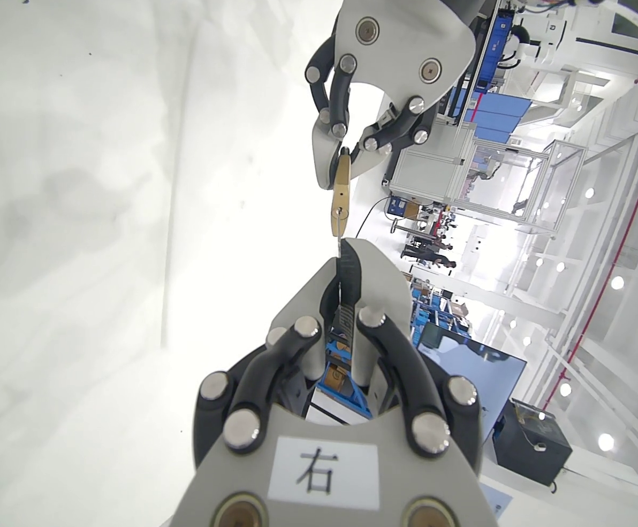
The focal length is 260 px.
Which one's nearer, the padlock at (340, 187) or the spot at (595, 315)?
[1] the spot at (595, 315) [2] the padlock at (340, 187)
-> 2
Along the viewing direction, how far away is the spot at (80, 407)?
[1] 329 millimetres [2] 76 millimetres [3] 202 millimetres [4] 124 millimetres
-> 3
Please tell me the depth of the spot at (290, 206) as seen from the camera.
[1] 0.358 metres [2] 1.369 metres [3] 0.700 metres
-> 1
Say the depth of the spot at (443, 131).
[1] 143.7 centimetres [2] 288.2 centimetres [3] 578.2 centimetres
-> 2
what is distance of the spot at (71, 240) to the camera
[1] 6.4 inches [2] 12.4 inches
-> 1
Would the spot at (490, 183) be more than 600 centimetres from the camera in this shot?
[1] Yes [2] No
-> 2
